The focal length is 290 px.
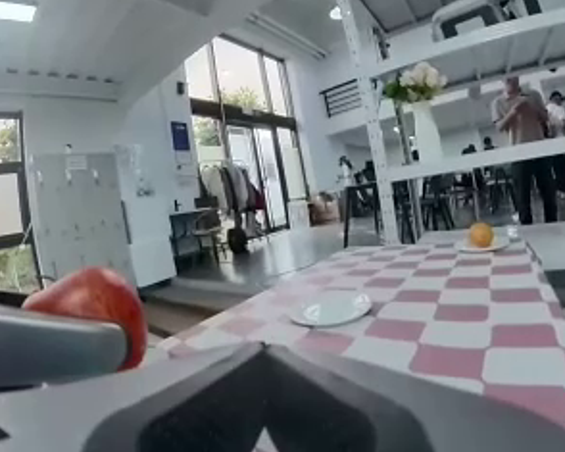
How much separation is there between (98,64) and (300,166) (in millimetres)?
4417

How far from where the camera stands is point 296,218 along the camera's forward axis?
5901 mm

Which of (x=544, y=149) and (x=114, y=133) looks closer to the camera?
(x=544, y=149)

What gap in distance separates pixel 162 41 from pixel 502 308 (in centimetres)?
340.2

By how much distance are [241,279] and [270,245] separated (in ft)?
5.491

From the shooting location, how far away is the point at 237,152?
4.972 metres

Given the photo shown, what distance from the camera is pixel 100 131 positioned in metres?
3.110

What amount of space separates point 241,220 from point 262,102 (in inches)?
104.14

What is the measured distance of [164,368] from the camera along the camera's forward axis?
8.0 cm

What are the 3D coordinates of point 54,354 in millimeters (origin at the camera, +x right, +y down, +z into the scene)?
(-92, 54, 95)

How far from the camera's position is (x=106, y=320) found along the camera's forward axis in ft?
0.447

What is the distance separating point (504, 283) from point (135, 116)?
13.420ft

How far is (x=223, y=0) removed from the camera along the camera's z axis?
6.634ft

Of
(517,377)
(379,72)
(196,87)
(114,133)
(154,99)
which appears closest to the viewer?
(517,377)

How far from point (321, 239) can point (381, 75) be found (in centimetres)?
322.1

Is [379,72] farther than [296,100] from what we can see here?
No

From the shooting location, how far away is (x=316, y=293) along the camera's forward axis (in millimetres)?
665

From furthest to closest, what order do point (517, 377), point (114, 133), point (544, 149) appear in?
1. point (114, 133)
2. point (544, 149)
3. point (517, 377)

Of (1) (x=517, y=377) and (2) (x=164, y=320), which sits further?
(2) (x=164, y=320)

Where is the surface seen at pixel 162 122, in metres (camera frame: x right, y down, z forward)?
(-1.675, -1.433, 3.712)

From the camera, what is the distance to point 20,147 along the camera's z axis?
257.3cm

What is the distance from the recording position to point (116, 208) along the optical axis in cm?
290.8

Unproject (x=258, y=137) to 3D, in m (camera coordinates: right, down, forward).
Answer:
(-0.462, -1.693, 5.383)
